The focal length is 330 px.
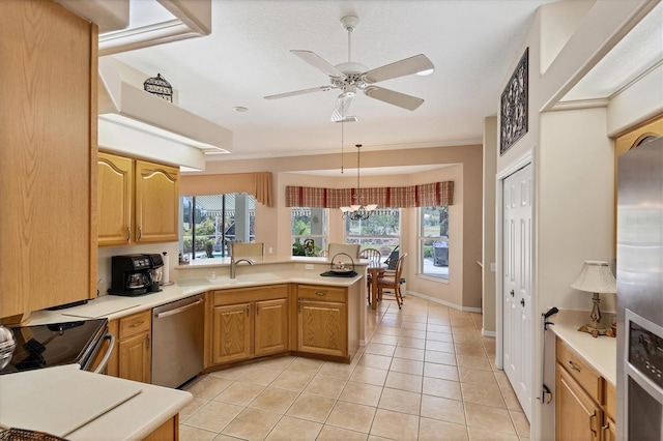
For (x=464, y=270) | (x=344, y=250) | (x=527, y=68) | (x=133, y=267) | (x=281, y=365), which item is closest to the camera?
(x=527, y=68)

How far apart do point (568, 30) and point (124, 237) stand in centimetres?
344

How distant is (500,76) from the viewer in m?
3.01

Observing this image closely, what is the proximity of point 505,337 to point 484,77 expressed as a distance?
2465 millimetres

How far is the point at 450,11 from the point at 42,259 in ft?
7.97

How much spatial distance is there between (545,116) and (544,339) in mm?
1374

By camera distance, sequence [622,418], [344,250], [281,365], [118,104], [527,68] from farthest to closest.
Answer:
1. [344,250]
2. [281,365]
3. [527,68]
4. [118,104]
5. [622,418]

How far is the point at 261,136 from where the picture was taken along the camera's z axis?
5.25m

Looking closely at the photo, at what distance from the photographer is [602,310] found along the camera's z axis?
6.41ft

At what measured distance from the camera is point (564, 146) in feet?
6.53

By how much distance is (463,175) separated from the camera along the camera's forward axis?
5.36m

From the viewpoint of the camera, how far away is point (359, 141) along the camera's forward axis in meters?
5.46

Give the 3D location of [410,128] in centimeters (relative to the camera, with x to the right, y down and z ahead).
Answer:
(115, -133, 474)

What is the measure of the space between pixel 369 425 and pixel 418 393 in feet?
2.12

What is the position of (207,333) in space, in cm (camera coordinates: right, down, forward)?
(-116, 106, 307)

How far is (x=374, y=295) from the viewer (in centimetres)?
552

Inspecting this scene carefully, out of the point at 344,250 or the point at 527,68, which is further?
the point at 344,250

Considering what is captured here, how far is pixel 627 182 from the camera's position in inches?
42.2

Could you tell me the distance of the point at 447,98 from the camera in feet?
11.8

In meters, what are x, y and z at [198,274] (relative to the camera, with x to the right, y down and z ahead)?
(-1.42, 0.58, 3.50)

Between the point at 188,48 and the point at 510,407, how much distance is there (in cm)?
378
